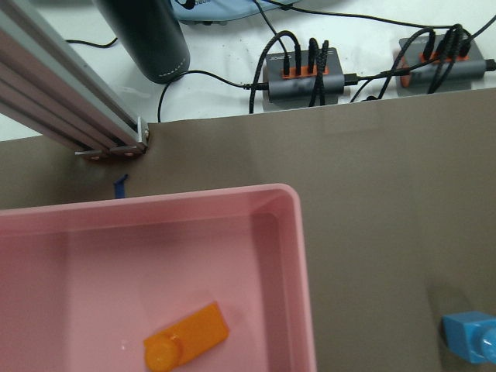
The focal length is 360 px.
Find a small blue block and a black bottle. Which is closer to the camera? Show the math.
Small blue block: pixel (472, 345), depth ≈ 28.7 cm
Black bottle: pixel (147, 39), depth ≈ 39.6 cm
Comparison: 28.7 < 39.6
Closer to the camera: small blue block
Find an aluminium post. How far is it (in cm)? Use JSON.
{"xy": [70, 108], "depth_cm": 25.2}
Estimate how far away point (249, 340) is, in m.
0.329
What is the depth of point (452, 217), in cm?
34.2
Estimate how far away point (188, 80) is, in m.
0.491
